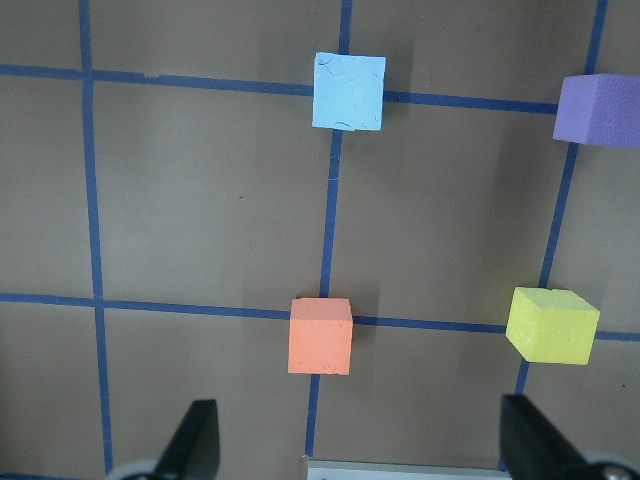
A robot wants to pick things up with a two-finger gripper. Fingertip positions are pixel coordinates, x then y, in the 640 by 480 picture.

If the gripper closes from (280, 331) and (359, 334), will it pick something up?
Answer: Yes

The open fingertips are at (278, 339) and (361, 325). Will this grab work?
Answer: Yes

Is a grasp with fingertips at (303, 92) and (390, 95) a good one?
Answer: Yes

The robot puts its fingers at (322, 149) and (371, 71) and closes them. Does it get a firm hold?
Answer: No

